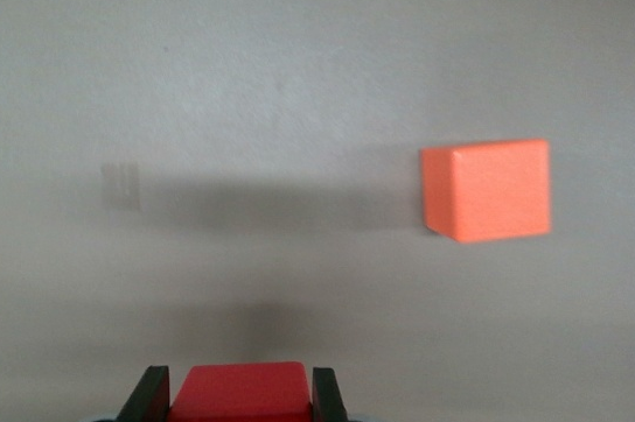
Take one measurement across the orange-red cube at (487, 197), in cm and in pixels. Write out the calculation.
Actual size ≈ 5.0 cm
Opposite edges: (483, 142), (490, 239)
Apparent size = √((490 - 483)² + (239 - 142)²) = 97 px
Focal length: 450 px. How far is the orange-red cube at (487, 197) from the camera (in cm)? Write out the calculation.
Depth = focal length · actual size / apparent size = 450 · 5.0 / 97 = 23.2 cm
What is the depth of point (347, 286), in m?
0.289
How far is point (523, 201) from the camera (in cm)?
23.2
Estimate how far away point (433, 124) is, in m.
0.273
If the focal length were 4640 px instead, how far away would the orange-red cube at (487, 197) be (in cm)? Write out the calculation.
Depth = focal length · actual size / apparent size = 4640 · 5.0 / 97 = 239.2 cm
